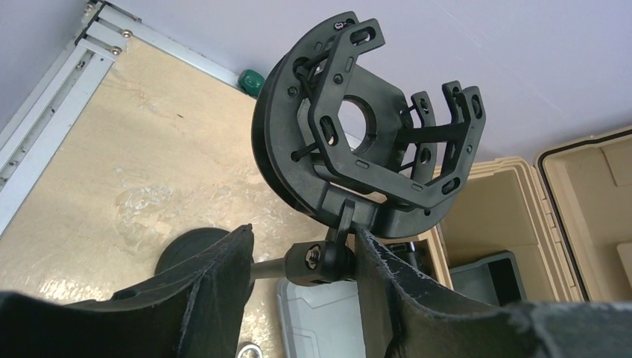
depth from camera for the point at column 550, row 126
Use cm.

Maybe 41.2 cm.

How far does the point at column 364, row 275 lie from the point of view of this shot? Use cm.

Looks like 10.8 cm.

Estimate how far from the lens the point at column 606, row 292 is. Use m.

0.407 m or so.

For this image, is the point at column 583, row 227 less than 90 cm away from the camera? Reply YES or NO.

YES

